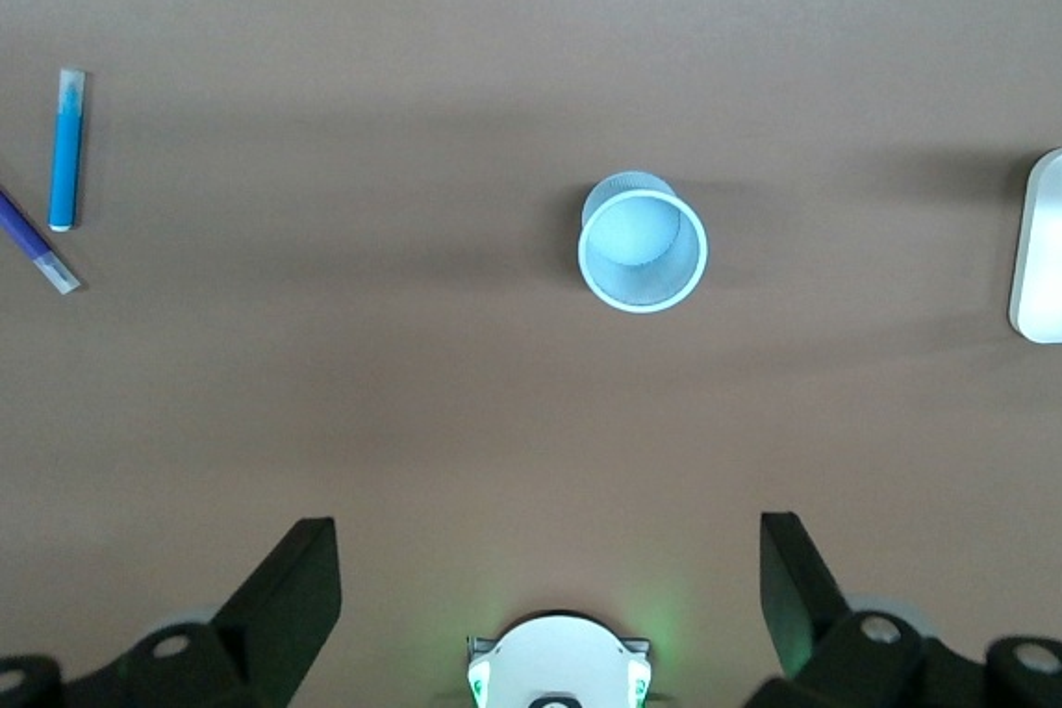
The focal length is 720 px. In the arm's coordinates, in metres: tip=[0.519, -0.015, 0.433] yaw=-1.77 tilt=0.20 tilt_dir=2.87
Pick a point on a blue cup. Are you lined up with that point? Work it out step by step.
Blue cup: pixel (642, 241)
Where the gripper would land: (585, 171)
Gap right in the image ≈ 0.045 m
Gap up in the image ≈ -0.058 m
Image right, in the arm's axes = (cos(yaw), sin(yaw)) = (cos(-1.77), sin(-1.77)) = (-0.198, -0.980)
Image up, in the arm's axes = (-sin(yaw), cos(yaw)) = (0.980, -0.198)
Move = gap right · image right + gap up · image up = 0.045 · (-0.198, -0.980) + (-0.058) · (0.980, -0.198) = (-0.066, -0.033) m
New position = tip + move = (0.519, -0.015) + (-0.066, -0.033) = (0.453, -0.048) m
Distance to move = √((-0.066)² + (-0.033)²) = 0.074 m
Lined up (within 0.02 m)? 0.074 ≥ 0.02, so no
